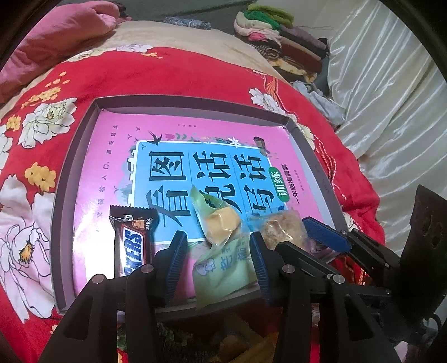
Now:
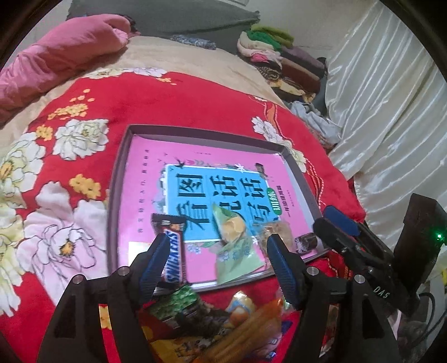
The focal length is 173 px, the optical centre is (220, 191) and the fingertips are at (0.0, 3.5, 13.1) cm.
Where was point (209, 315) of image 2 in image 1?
[187, 350]
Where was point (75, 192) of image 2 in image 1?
[30, 184]
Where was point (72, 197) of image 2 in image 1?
[28, 191]
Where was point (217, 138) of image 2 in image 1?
[204, 107]
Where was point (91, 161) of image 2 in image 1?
[49, 146]
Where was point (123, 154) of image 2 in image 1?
[84, 132]
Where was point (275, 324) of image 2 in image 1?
out of view
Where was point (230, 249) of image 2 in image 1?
[217, 255]
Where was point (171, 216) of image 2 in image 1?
[136, 209]
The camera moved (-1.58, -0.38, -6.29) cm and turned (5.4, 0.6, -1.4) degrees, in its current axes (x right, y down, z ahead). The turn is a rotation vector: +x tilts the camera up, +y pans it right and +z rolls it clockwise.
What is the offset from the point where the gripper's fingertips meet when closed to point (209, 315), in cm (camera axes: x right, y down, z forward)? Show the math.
Same point in image 1: (187, 350)
Lens distortion: too large to triangulate
Depth ≈ 12.3 cm
Right of the camera ≈ -0.9 cm
Down from the camera ≈ 11.0 cm
From the fingertips = (right, down, depth) - fingertips = (-0.9, 11.0, 12.3) - (0.0, 3.5, 13.1) = (-0.9, 7.5, -0.8) cm
Would the fingertips close on that exact spot? no
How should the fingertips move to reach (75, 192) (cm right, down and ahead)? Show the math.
Same point in image 1: (30, 184)
Lens distortion: too large to triangulate
Depth ≈ 15.0 cm
Right of the camera ≈ -16.9 cm
Down from the camera ≈ 0.1 cm
From the fingertips = (right, down, depth) - fingertips = (-16.9, 0.1, 15.0) - (0.0, 3.5, 13.1) = (-16.9, -3.4, 1.9) cm
Would the fingertips close on that exact spot? no
